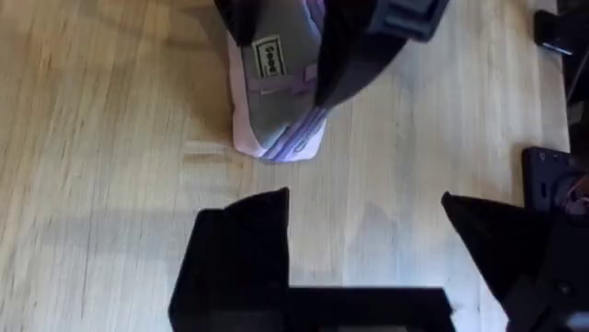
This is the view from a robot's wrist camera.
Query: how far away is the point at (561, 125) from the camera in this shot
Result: 373 millimetres.
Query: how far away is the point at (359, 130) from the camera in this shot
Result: 303 millimetres.
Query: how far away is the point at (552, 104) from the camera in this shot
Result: 373 millimetres.
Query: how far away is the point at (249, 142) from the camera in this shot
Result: 259 millimetres.
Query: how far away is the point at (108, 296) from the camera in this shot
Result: 233 millimetres.
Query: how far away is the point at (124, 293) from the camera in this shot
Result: 236 millimetres.
